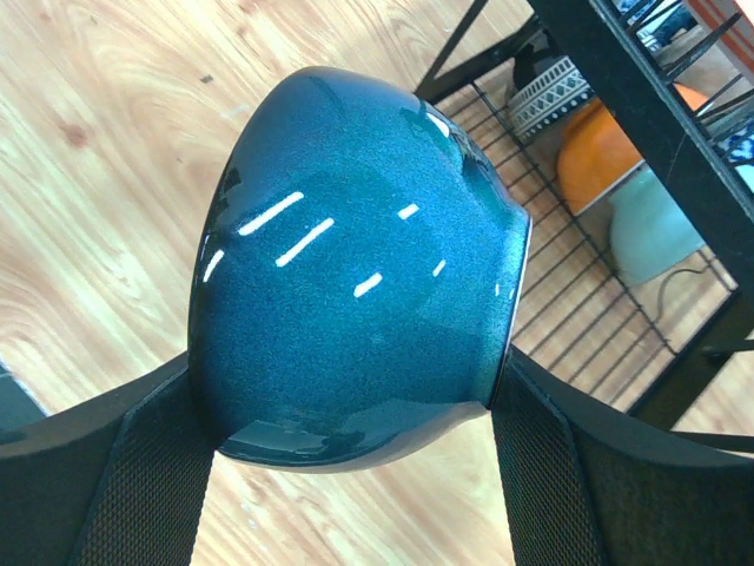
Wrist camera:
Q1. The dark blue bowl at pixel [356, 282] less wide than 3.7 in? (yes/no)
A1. Yes

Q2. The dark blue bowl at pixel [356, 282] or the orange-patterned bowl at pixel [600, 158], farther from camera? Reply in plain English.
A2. In this photo, of the dark blue bowl at pixel [356, 282] and the orange-patterned bowl at pixel [600, 158], the more distant one is the orange-patterned bowl.

